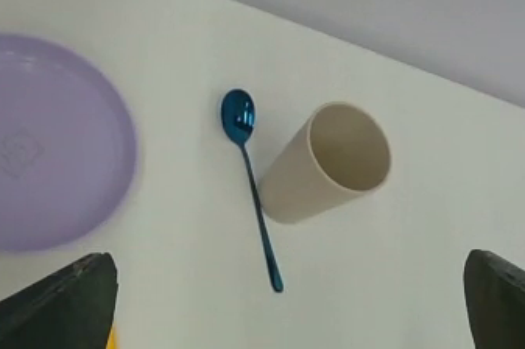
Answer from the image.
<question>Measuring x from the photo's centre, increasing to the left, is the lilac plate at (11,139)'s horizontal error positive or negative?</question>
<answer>positive</answer>
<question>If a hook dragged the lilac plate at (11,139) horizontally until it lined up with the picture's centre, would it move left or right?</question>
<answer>right</answer>
